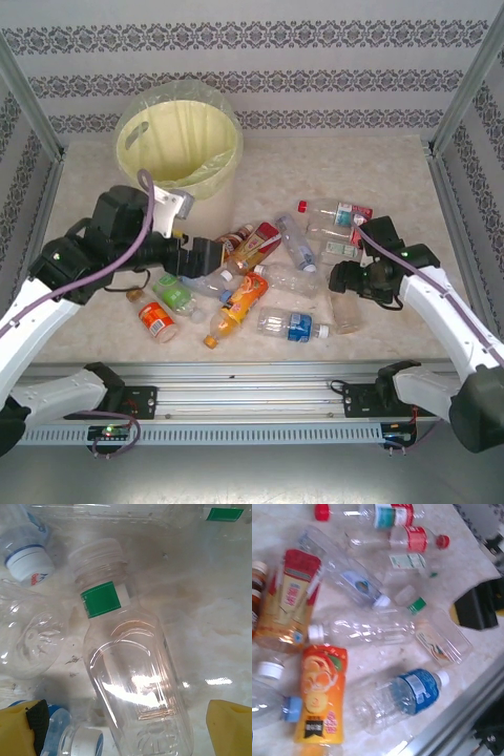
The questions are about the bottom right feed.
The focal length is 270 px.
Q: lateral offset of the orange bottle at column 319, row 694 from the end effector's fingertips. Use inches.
Left by 3.1 in.

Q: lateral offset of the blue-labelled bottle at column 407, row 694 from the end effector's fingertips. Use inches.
Right by 1.4 in.

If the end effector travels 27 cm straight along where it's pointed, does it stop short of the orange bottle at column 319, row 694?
No.

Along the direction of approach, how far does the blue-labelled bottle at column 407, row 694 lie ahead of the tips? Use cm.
24.5 cm.

